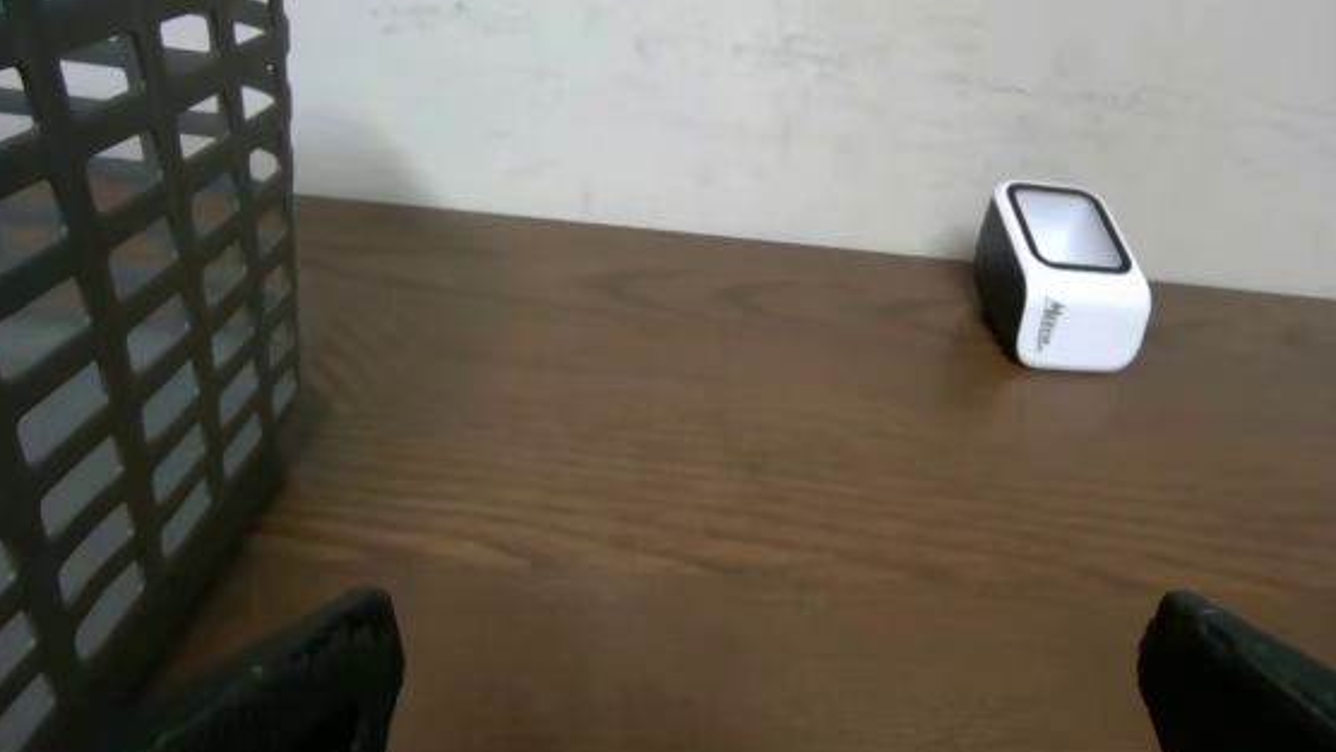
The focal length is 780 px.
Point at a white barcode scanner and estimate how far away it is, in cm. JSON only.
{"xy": [1063, 287], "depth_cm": 49.0}
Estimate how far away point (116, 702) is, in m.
0.233
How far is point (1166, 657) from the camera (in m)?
0.091
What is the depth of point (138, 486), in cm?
21.5
